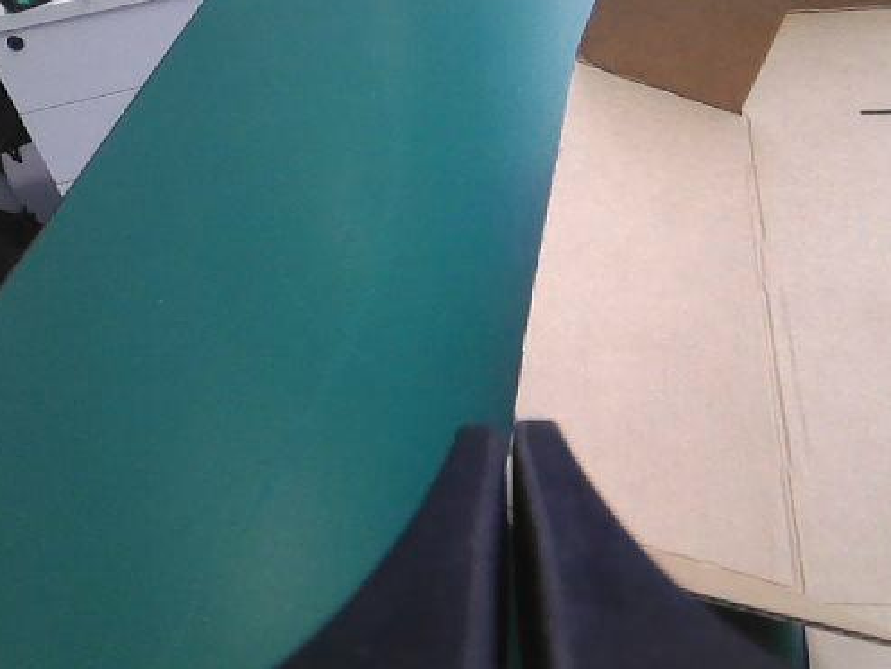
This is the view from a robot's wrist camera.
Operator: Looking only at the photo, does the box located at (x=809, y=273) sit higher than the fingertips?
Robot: yes
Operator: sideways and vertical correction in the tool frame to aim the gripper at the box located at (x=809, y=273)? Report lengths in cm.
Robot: right 13.8 cm, down 7.4 cm
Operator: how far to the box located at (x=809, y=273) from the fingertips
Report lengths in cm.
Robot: roughly 30.4 cm
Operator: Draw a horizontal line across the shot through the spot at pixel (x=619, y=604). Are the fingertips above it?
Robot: yes
